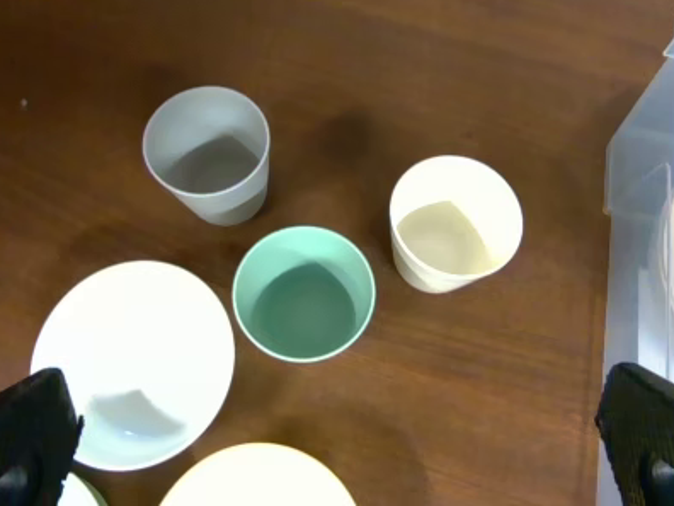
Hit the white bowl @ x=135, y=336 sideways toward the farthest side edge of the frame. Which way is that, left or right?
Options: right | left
right
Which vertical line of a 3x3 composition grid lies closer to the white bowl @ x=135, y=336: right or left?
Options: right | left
left
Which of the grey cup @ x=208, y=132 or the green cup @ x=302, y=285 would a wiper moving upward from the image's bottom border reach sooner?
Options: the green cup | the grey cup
the green cup
